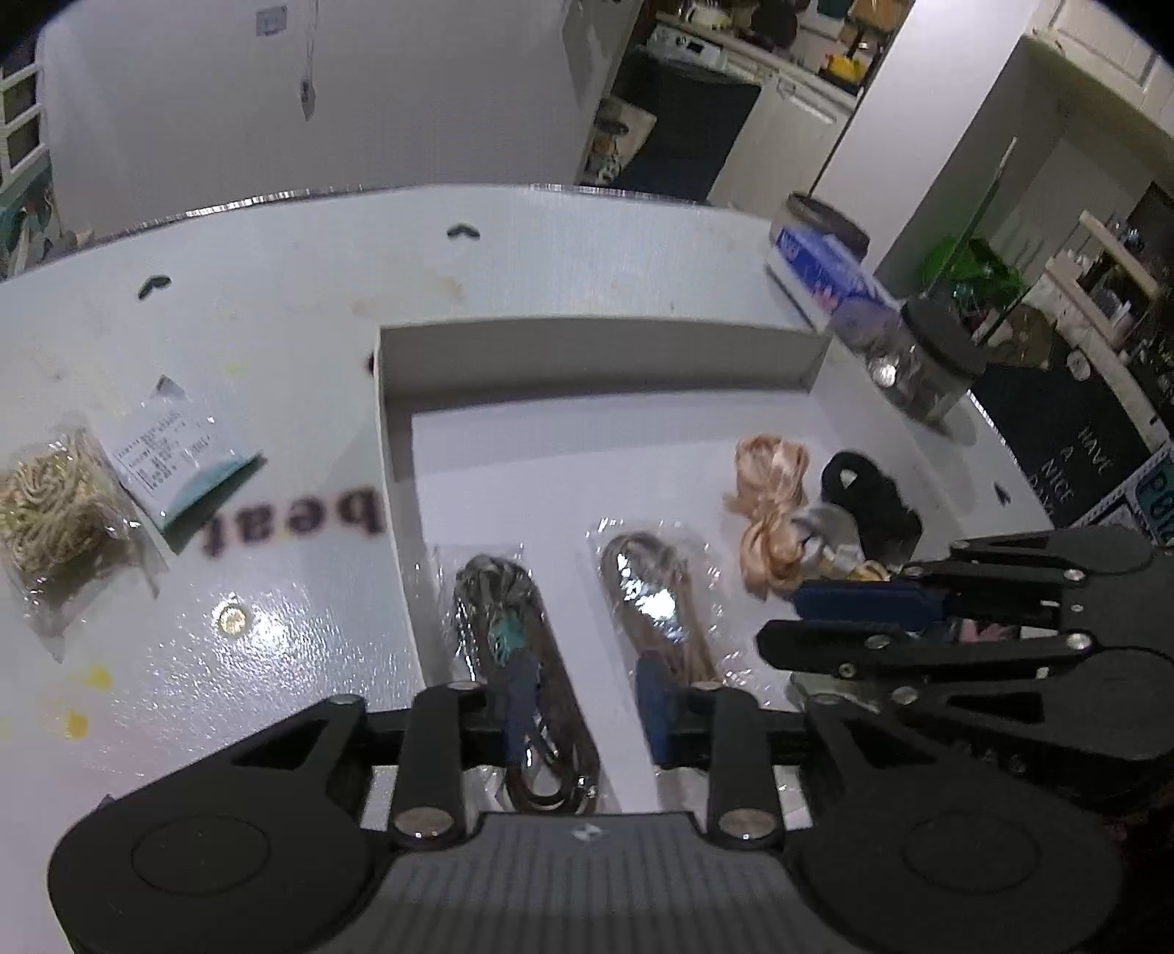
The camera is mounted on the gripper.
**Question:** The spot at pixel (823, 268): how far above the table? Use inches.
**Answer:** 2.0 inches

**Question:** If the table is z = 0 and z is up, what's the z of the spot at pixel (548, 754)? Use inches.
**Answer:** 0.6 inches

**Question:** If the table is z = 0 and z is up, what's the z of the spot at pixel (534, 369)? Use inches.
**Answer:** 0.7 inches

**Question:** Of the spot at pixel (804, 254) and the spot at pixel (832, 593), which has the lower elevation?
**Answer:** The spot at pixel (804, 254)

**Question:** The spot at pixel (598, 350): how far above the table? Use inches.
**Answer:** 1.1 inches

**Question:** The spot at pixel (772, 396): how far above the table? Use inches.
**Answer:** 0.0 inches

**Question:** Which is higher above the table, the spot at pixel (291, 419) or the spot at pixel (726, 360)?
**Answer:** The spot at pixel (726, 360)

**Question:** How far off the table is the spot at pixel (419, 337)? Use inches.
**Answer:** 1.7 inches

